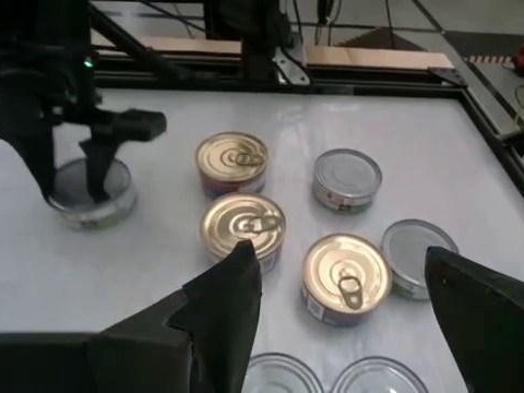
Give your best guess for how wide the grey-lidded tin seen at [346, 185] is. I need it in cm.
The grey-lidded tin seen at [346, 185]: about 8.3cm.
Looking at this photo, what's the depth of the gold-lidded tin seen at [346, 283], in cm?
Roughly 32.9cm.
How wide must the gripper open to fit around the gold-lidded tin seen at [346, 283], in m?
It measures about 0.089m.
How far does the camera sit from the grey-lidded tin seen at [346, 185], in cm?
Maybe 42.6cm.
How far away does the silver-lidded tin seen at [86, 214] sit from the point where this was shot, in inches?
The silver-lidded tin seen at [86, 214] sits about 14.2in away.
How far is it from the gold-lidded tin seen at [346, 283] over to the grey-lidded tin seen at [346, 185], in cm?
About 13.6cm apart.
